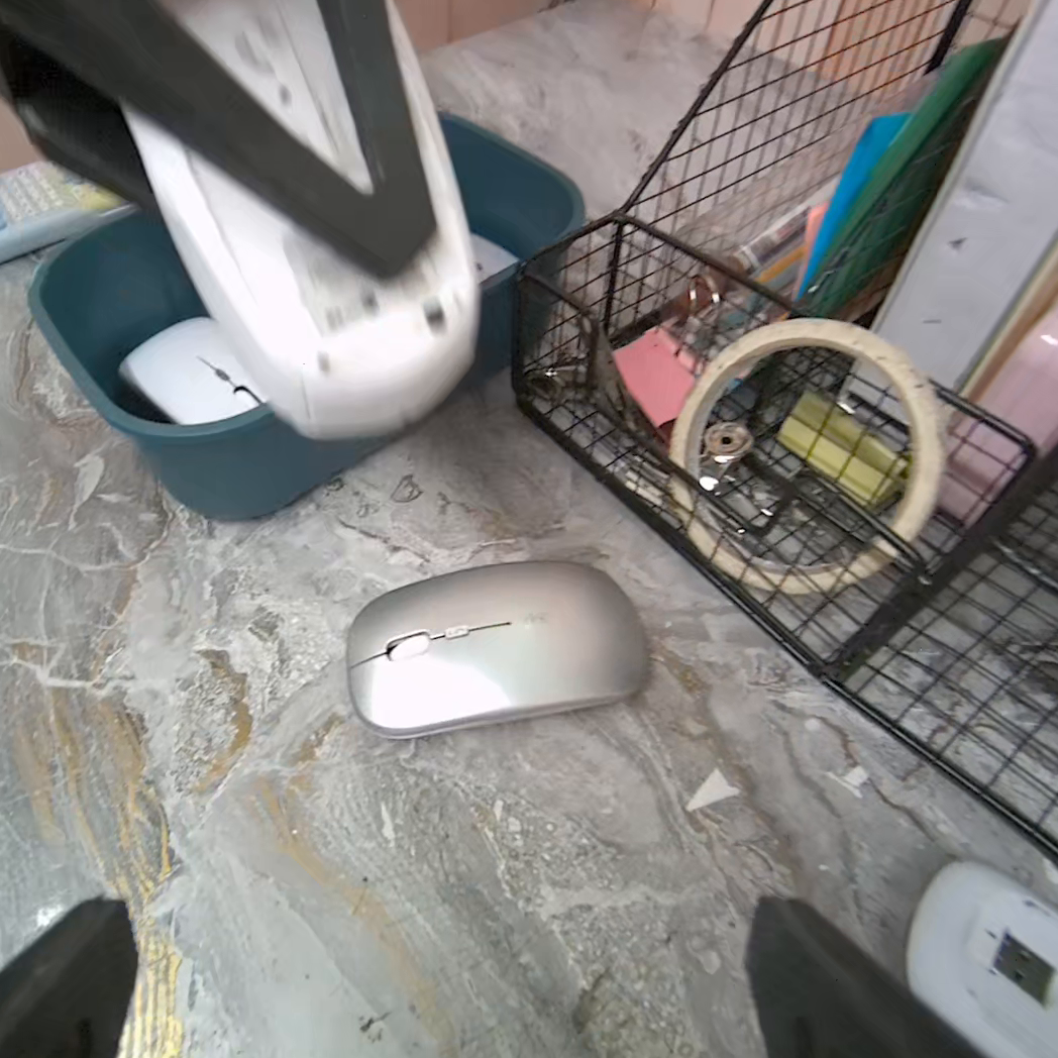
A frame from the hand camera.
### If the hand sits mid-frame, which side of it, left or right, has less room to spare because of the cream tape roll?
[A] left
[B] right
B

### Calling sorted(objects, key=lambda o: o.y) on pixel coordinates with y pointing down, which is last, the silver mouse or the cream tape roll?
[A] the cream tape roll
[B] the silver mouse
B

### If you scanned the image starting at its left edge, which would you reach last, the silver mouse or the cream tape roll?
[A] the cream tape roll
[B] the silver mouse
A

